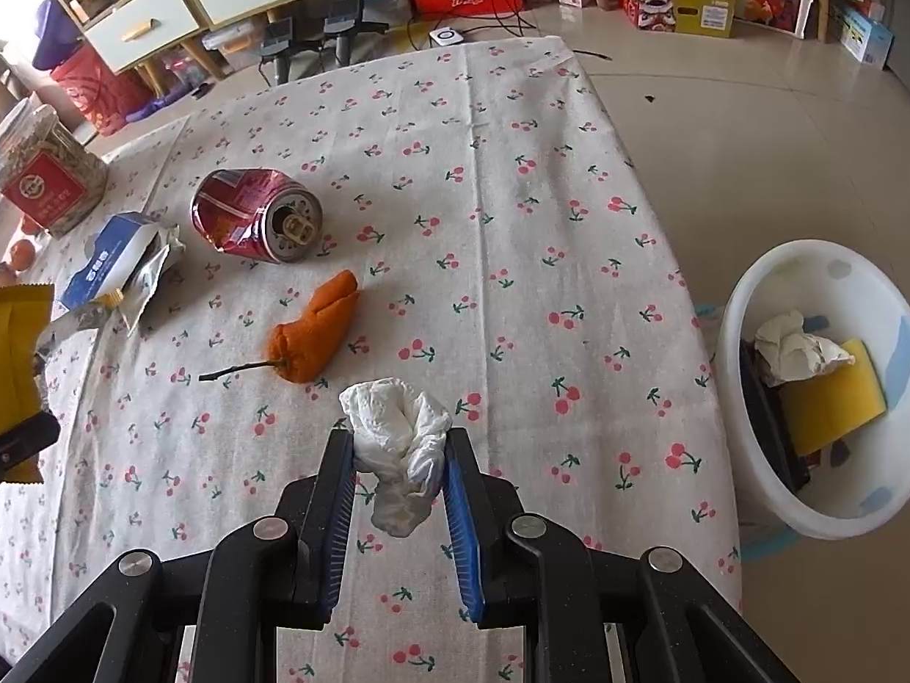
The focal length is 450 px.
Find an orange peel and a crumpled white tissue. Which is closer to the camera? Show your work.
Orange peel: pixel (316, 335), depth ≈ 23.4 cm
Crumpled white tissue: pixel (401, 443), depth ≈ 11.4 cm
Compare the depths: 11.4 < 23.4
Answer: crumpled white tissue
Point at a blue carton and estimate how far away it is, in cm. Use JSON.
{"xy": [106, 260], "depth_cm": 30.2}
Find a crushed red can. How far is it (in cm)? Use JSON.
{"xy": [252, 214], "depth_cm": 27.4}
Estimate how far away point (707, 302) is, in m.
0.511
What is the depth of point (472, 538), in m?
0.076
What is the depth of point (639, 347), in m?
0.206
